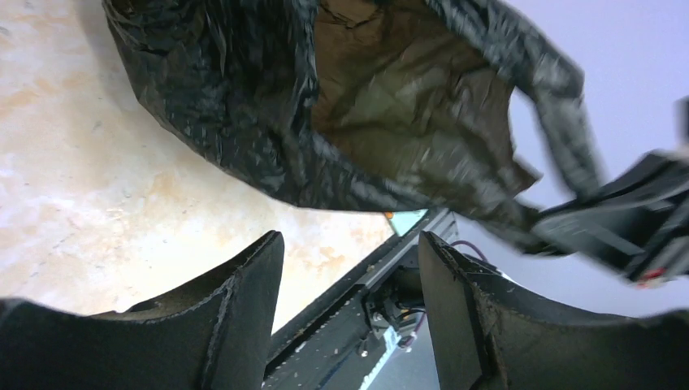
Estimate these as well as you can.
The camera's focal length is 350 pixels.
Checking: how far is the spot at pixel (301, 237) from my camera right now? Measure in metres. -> 0.410 m
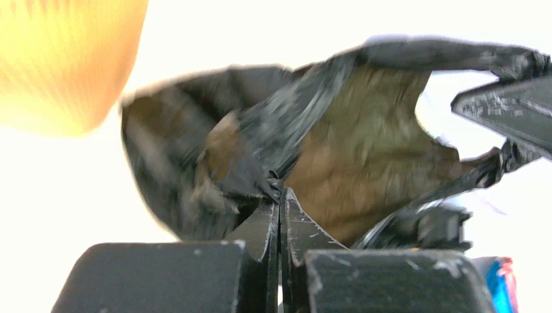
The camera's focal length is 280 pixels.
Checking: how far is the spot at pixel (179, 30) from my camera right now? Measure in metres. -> 0.448 m
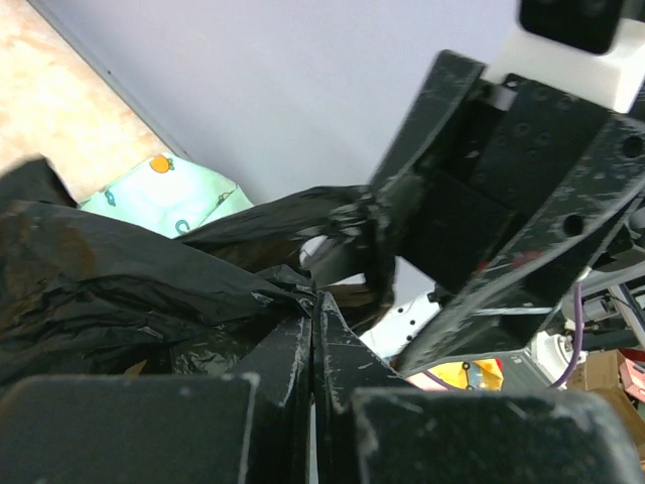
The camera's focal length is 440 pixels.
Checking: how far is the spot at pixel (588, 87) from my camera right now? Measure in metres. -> 0.174 m
